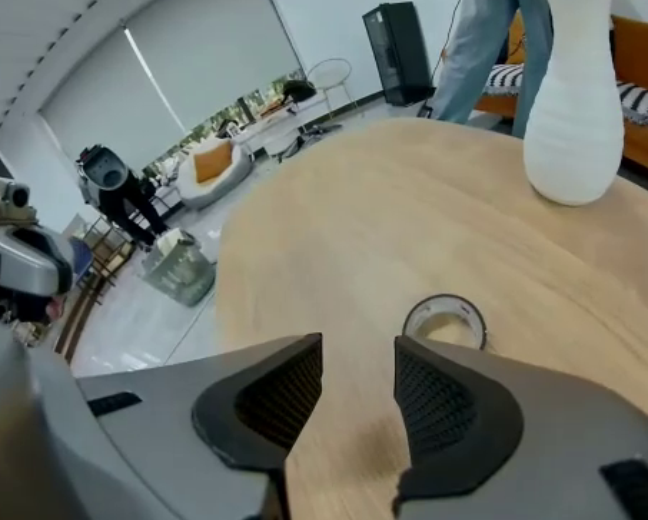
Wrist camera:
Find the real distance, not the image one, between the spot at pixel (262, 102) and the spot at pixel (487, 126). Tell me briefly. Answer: ~262 cm
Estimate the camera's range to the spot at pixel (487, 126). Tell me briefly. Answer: Maybe 99 cm.
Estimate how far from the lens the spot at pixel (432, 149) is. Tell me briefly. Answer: About 29 cm.
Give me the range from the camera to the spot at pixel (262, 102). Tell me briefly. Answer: Somewhere near 238 cm.
